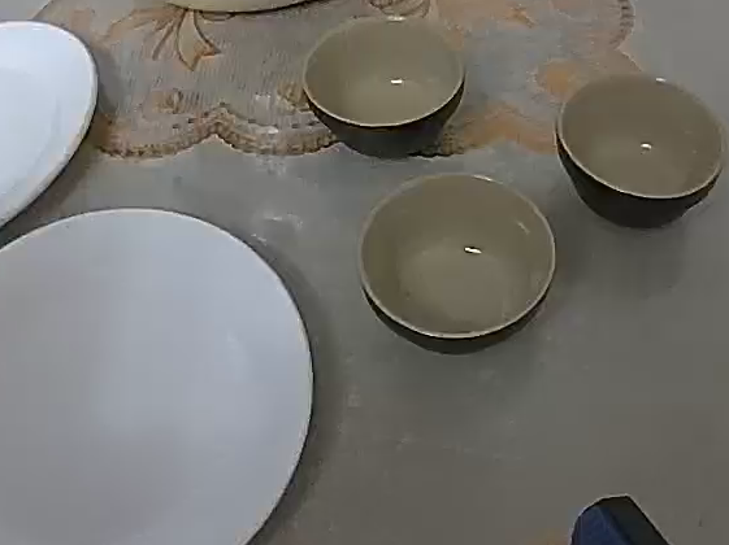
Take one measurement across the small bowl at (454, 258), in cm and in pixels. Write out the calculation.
Real size ≈ 5.9 cm
Opposite edges: (370, 218), (538, 302)
Size in the image = √((538 - 370)² + (302 - 218)²) = 188 px
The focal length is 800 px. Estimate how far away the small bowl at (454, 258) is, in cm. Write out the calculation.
Distance = focal length · real size / size in the image = 800 · 5.9 / 188 = 25.1 cm
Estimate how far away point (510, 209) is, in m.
0.242
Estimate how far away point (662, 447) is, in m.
0.217
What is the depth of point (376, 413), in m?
0.243
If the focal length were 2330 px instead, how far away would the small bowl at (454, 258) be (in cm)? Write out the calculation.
Distance = focal length · real size / size in the image = 2330 · 5.9 / 188 = 73.1 cm
